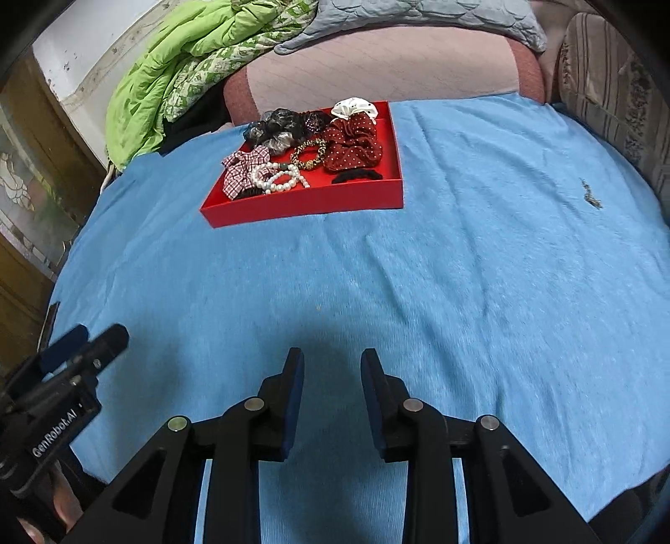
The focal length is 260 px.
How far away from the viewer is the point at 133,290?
0.284m

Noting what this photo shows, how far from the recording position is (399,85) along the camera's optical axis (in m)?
0.408

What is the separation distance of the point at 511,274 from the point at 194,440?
0.765 feet

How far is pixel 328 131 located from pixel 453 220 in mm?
203

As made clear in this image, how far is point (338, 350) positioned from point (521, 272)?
167 mm

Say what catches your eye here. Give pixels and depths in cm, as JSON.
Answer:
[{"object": "blue cloth", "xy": [461, 272], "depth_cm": 19.1}]

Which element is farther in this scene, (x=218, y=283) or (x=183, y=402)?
(x=218, y=283)

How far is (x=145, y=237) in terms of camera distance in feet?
1.134

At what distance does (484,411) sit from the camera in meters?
0.130

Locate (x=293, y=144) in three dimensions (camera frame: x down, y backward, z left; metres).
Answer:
(-0.222, -0.347, 0.057)

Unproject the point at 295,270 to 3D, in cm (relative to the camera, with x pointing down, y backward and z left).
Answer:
(-1.6, -23.2, 3.2)

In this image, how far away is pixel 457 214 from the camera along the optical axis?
22.4cm

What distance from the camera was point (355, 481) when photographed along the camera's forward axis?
0.129m

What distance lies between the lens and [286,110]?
0.340 m

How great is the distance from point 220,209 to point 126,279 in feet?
0.659

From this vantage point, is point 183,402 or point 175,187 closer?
point 183,402

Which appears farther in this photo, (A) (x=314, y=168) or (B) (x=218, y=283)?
(A) (x=314, y=168)

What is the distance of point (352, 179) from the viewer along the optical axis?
11.06 inches
